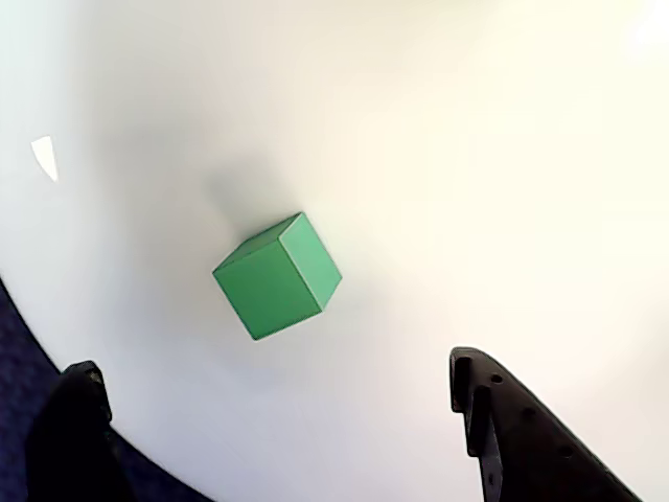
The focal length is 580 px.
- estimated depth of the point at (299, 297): 13.3 cm
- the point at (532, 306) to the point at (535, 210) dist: 2.8 cm
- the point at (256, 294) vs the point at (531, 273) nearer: The point at (256, 294)
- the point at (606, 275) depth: 15.3 cm
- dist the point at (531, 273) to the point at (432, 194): 3.6 cm
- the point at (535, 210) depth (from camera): 15.1 cm
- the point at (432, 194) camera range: 15.5 cm
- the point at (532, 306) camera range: 15.9 cm
